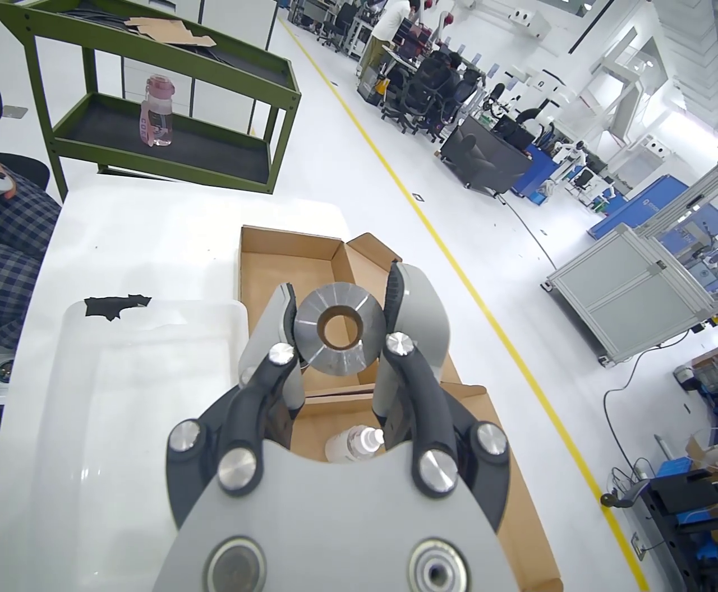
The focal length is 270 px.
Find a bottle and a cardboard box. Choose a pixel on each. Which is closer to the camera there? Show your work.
Bottle: at (155, 116), depth ≈ 85.9 cm
Cardboard box: at (272, 258), depth ≈ 56.8 cm
Depths: 56.8 < 85.9
Closer: cardboard box
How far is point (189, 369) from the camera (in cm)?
38.6
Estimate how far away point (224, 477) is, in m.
0.054
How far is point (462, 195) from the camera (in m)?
3.108
